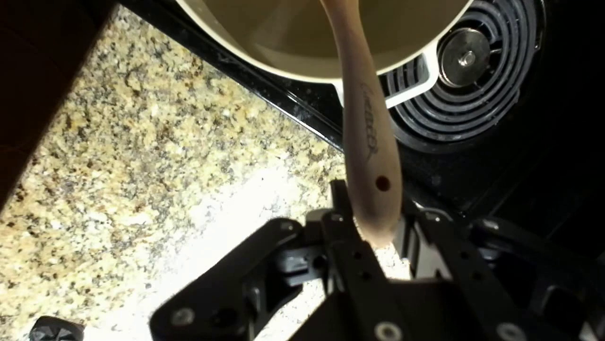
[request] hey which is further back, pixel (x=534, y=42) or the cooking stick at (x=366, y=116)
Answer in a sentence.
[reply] Pixel (x=534, y=42), it's more distant.
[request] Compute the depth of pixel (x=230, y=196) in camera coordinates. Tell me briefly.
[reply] Looks like 45.1 centimetres.
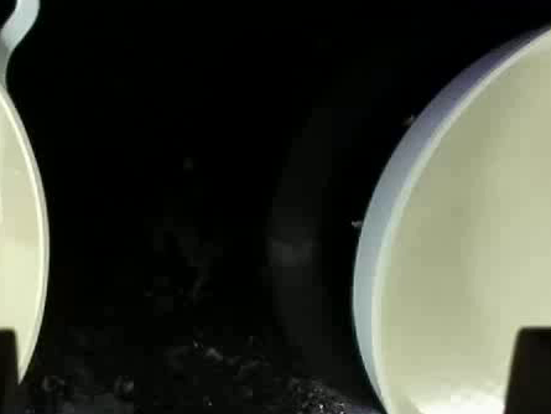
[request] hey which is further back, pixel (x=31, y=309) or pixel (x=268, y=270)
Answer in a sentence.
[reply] Pixel (x=268, y=270), it's more distant.
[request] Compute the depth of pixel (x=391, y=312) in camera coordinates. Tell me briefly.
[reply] Looks like 51.7 centimetres.
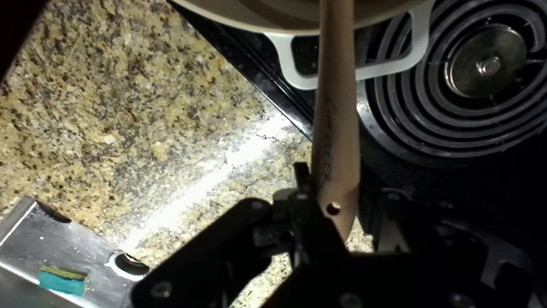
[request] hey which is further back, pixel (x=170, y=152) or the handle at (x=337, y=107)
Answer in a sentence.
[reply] Pixel (x=170, y=152), it's more distant.
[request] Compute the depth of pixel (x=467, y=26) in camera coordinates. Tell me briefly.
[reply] Looks like 25.7 centimetres.
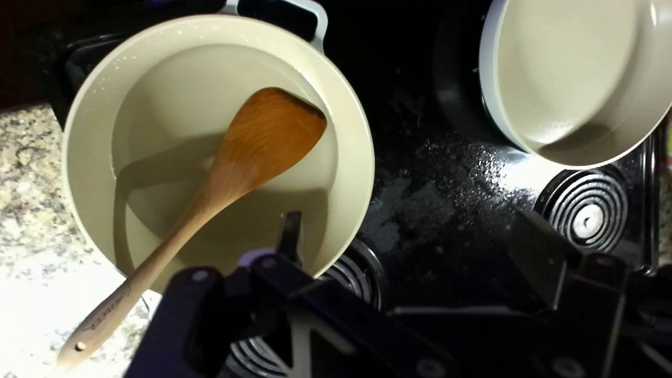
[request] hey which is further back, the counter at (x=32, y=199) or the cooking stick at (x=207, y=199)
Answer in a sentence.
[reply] The counter, it's more distant.
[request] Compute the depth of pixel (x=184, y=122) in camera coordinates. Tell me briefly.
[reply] Looks like 39.1 centimetres.
